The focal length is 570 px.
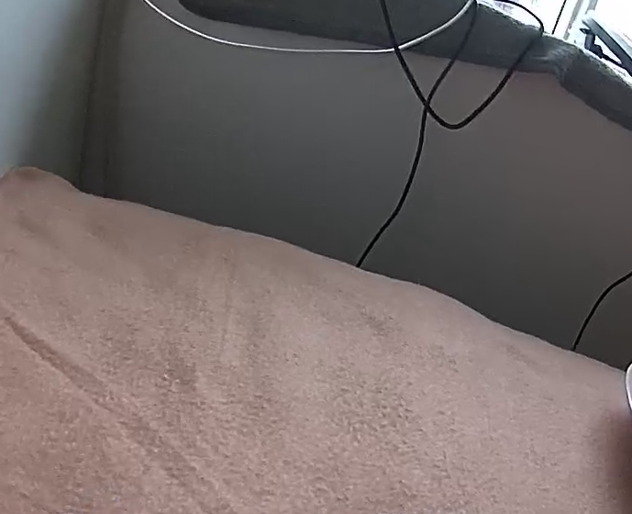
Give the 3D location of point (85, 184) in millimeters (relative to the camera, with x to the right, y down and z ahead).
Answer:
(-207, -74, 488)

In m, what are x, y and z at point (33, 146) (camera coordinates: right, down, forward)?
(-0.192, -0.086, 0.358)

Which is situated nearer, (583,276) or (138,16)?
(138,16)

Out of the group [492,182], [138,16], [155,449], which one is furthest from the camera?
[492,182]

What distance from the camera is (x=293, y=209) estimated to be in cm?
48.6

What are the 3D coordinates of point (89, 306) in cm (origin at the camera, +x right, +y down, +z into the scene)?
(-10.4, 2.0, 24.6)

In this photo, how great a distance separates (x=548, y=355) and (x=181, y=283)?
0.809 ft

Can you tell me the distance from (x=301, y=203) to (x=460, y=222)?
138 mm

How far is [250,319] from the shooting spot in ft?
0.91

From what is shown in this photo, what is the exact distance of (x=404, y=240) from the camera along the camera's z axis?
49.4 cm

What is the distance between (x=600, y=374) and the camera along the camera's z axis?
37.2 centimetres

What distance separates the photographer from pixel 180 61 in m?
0.43

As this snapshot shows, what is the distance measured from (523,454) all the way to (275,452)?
0.14m

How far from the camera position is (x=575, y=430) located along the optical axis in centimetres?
29.8

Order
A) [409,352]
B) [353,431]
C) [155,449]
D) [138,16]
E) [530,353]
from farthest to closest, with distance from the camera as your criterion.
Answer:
[138,16], [530,353], [409,352], [353,431], [155,449]

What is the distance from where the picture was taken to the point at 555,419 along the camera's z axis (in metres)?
0.30

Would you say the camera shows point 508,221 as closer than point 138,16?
No

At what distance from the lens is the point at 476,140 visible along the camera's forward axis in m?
0.45

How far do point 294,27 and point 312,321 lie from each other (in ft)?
0.81

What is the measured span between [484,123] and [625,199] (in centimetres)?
15.8

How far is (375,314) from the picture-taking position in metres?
0.32

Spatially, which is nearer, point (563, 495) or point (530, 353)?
point (563, 495)

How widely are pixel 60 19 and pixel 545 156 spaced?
38.9cm
